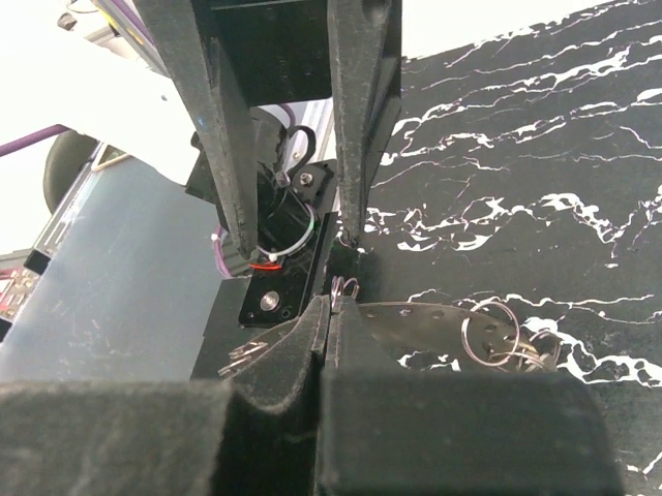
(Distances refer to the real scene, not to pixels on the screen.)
[request] How far off is the spot at pixel column 493, row 241 from the spot at pixel column 323, row 206? A rough figure will do.
[reply] 18 cm
[request] Say how far the spot at pixel column 494, row 382 is from the spot at pixel column 9, row 97. A rough figure will do.
[reply] 38 cm
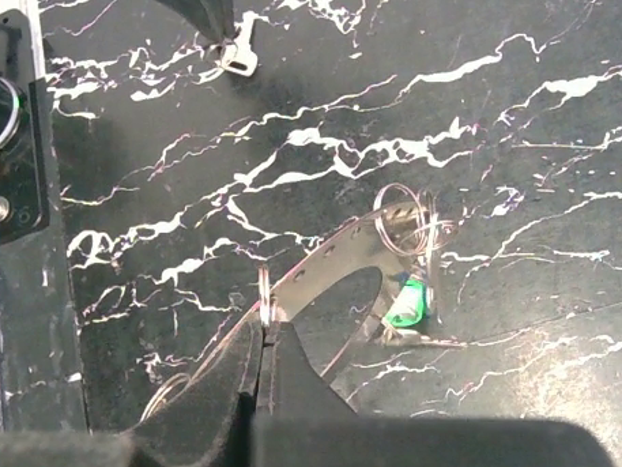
[request] How far off is the spot at pixel column 554, row 188 from the spot at pixel column 591, row 228? A rough figure will do.
[reply] 3 cm
[request] Say how far the spot at pixel column 418, row 124 is from the spot at pixel column 321, row 153. A rough figure will do.
[reply] 6 cm
